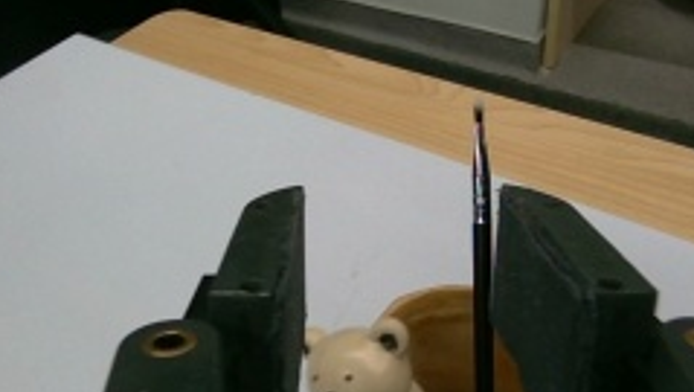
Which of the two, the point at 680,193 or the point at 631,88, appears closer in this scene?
the point at 680,193

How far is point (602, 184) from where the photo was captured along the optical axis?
360 mm

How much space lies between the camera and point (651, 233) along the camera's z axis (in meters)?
0.305

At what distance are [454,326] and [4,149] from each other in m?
0.345

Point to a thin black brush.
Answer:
(483,317)

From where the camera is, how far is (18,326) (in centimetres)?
30.6

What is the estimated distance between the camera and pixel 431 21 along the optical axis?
158.5 cm

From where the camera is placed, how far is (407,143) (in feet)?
1.324

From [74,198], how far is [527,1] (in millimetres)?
1267

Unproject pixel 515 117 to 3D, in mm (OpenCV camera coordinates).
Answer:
(110, -51, 414)

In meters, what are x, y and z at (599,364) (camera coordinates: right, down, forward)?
(0.030, 0.020, 0.075)

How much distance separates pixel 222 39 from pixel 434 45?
116.3cm

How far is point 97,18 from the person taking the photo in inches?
57.08

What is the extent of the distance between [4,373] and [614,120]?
1329 millimetres

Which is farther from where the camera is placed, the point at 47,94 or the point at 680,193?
the point at 47,94

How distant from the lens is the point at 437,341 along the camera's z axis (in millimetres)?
206

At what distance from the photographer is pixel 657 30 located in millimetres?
1603

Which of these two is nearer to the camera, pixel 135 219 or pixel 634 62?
pixel 135 219
